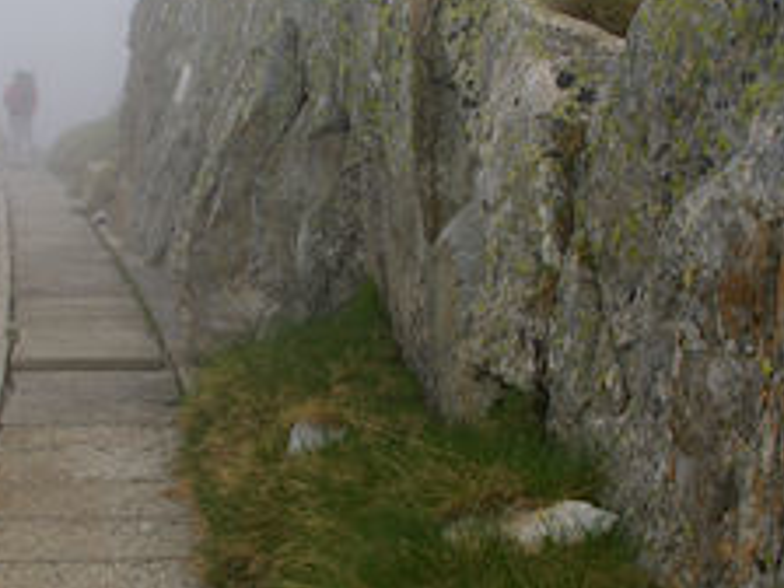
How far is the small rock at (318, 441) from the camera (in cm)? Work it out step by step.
Opposite edges: (285, 438), (345, 437)
Real size ≈ 34.1 cm
Size in pixels = √((345 − 285)² + (438 − 437)²) = 60 px
Focal length ≈ 1400 px
Depth = focal length × real size / size in pixels = 1400 × 34.1 / 60 = 795.7 cm
